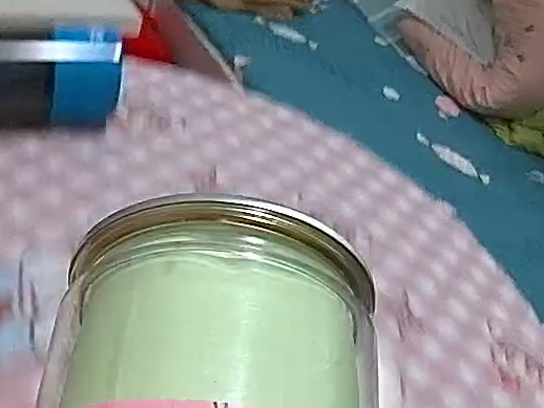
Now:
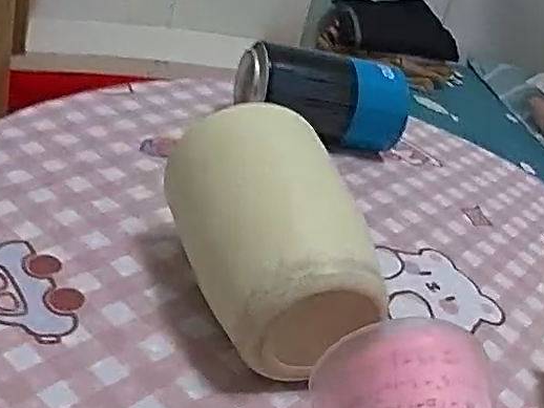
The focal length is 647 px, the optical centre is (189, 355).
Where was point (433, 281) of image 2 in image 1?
hidden
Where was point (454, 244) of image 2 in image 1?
hidden
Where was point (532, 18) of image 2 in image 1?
out of view
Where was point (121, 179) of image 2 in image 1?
out of view
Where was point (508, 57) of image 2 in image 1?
out of view
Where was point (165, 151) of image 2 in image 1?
out of view
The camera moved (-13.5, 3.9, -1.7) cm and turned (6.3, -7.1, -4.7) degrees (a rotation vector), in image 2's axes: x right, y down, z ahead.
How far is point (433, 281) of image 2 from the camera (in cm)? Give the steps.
Same point in image 1: hidden, so can't triangulate
Estimated depth ≈ 34.1 cm
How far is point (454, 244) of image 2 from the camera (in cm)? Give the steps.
Same point in image 1: hidden, so can't triangulate
Estimated depth ≈ 37.7 cm
